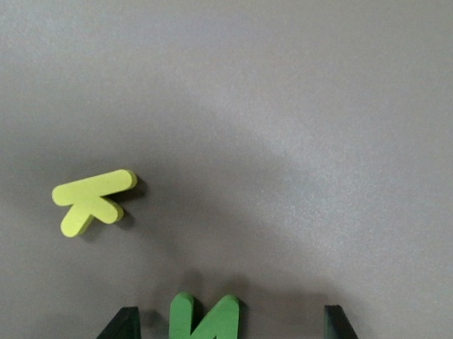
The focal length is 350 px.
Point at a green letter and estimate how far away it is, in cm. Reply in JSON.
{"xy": [220, 322], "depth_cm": 14.5}
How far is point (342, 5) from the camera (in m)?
0.15
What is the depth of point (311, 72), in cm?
15.3
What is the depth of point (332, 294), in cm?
15.6
